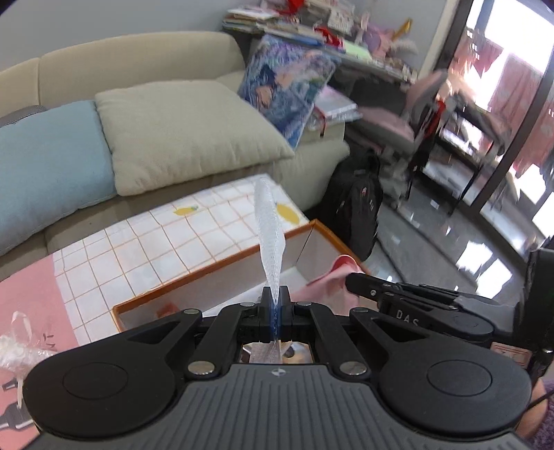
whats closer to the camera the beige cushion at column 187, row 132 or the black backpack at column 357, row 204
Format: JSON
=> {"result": "beige cushion"}
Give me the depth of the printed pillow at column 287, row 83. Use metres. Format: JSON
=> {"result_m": 0.690}
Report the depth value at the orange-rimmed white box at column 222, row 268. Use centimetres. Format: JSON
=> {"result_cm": 29.8}
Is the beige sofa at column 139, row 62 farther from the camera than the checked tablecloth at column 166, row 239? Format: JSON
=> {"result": true}
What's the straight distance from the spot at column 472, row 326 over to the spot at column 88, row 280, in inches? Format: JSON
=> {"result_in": 18.4}
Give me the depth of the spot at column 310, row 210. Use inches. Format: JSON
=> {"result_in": 39.8}
